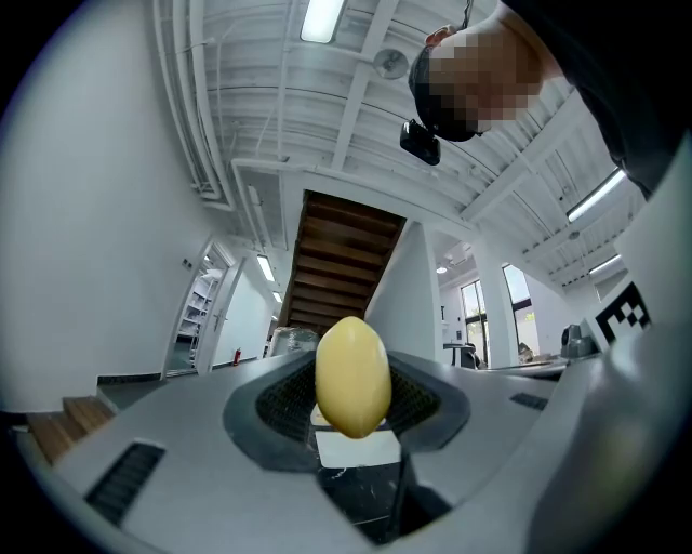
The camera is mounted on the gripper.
Q1. I wonder if pixel (310, 135) is further away from the camera than pixel (347, 264). Reply YES or NO.
A1. NO

Q2. Roughly how far is pixel (318, 173) from pixel (310, 135) in the actual scene? Reply in plain English.
A2. It's about 0.39 m.

Q3. Camera distance of pixel (296, 158)? Reply in plain English.
A3. Its depth is about 1.45 m.

Q4. In terms of distance from the camera, by what margin does pixel (317, 265) exceed pixel (308, 188)? Reply in plain English.
A4. I'd say 0.66 m.

Q5. From this vantage point, how far off is pixel (318, 173)? Reply in plain English.
A5. It's 1.38 m away.

Q6. Pixel (397, 184) is how far from the camera? Reply in plain English.
A6. Roughly 1.57 m from the viewpoint.

Q7. Estimate the true distance between pixel (308, 188) and pixel (317, 265). Reply in plain English.
A7. I get 1.01 m.

